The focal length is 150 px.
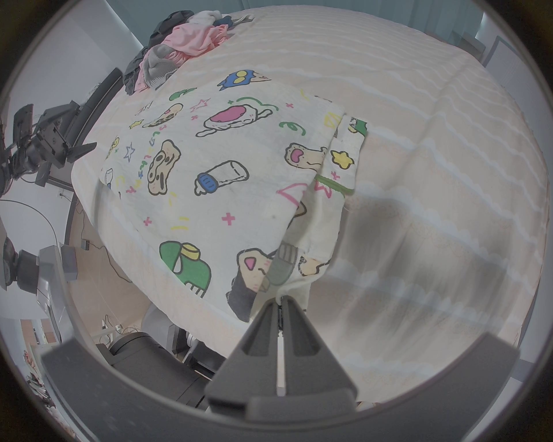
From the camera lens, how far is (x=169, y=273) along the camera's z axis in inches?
5.41

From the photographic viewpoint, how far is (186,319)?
131mm

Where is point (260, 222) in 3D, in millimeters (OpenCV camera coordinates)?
(-9, 0, 80)

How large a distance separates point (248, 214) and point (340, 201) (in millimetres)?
70

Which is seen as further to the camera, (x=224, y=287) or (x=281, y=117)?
(x=281, y=117)

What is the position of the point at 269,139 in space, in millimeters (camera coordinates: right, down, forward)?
(-5, -61, 103)

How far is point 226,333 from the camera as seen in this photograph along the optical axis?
11.9 centimetres

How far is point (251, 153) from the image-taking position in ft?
0.32

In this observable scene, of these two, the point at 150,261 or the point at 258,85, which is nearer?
the point at 258,85

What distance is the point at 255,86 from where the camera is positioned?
0.366ft

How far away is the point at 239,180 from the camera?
0.09 m

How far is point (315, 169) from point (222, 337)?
0.572 ft

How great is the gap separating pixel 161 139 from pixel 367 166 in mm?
197

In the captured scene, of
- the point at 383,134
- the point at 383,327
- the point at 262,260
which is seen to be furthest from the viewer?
the point at 383,134

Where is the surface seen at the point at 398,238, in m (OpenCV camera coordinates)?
(0.107, 0.015, 0.107)

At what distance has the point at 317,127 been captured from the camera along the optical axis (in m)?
0.12

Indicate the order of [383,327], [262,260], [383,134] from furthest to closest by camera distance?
[383,134]
[383,327]
[262,260]

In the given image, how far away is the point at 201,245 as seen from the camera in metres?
0.08

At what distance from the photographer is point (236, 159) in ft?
0.32

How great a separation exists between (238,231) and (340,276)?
3.47 inches

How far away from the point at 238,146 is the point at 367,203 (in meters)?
0.11

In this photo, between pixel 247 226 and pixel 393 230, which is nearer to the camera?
pixel 247 226

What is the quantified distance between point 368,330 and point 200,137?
0.699ft
